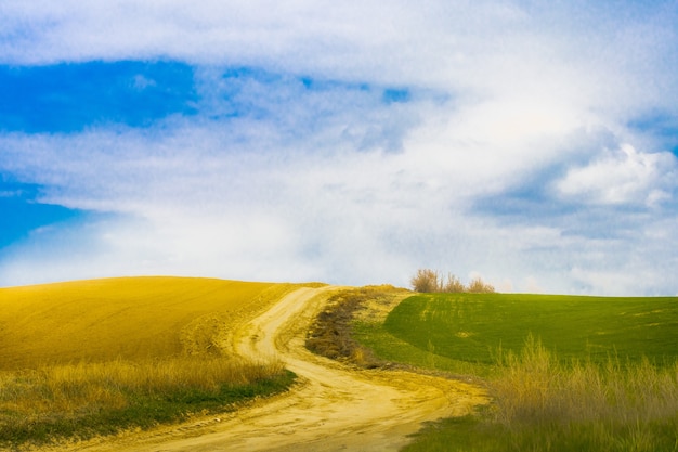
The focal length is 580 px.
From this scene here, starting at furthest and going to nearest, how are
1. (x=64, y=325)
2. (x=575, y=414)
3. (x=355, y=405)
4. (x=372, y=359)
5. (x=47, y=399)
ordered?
(x=64, y=325), (x=372, y=359), (x=355, y=405), (x=47, y=399), (x=575, y=414)

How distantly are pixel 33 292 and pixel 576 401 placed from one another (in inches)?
1846

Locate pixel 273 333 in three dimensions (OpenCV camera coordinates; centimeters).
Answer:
(-390, 638, 3444)

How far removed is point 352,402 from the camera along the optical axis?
18.8 metres

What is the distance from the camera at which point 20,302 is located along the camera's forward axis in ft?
142

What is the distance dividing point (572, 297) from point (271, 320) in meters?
26.6

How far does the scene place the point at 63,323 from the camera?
37.9 m

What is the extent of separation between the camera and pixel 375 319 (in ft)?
129

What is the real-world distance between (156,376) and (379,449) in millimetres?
8702

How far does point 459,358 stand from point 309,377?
8407 mm

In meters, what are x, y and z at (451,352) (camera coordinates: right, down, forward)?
(5.75, 6.50, 29.66)

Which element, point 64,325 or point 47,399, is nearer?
point 47,399

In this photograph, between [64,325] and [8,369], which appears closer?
[8,369]

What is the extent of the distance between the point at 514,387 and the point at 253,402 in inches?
349

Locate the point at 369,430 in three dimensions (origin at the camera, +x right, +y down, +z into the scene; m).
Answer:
(0.75, 5.00, 14.14)

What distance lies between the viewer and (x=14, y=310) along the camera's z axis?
41.0m

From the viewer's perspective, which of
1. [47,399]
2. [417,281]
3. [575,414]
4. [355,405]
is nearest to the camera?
[575,414]

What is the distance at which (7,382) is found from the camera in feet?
58.5

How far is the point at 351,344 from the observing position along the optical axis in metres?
31.6

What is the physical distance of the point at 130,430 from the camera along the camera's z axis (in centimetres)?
1403

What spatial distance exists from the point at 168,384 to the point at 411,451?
9.06 metres

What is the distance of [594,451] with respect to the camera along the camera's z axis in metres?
8.85

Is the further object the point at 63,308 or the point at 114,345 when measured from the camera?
the point at 63,308
